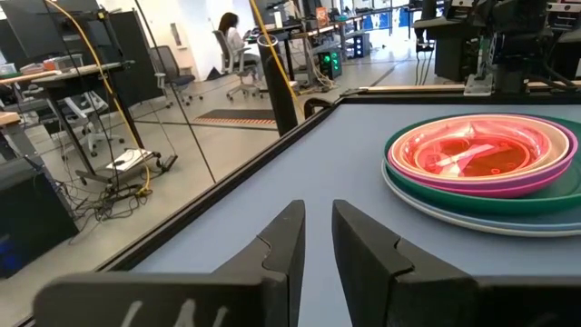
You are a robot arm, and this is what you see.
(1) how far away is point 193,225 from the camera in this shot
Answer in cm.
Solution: 40 centimeters
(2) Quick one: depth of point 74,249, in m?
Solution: 1.94 meters
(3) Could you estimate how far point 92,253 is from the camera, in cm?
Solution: 187 centimeters
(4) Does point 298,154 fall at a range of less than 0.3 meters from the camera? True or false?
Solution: false
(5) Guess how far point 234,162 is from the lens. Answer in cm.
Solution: 276 centimeters
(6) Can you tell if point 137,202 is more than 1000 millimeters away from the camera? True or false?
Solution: true
